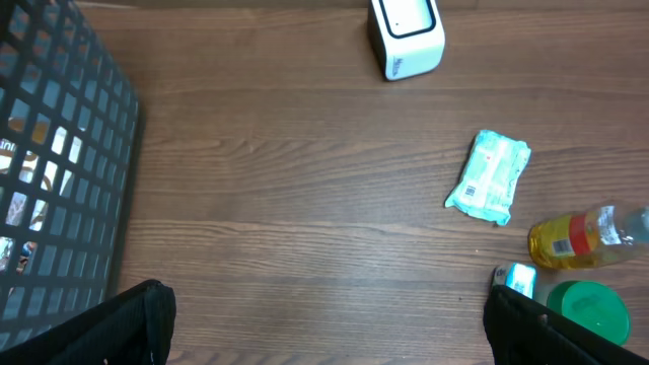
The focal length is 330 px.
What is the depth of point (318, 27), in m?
0.55
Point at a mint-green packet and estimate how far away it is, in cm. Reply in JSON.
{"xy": [481, 197], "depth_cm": 42.9}
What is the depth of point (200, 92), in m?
0.52
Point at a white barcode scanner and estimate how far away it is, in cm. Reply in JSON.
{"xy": [404, 23], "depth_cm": 46.1}
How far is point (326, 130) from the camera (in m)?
0.49
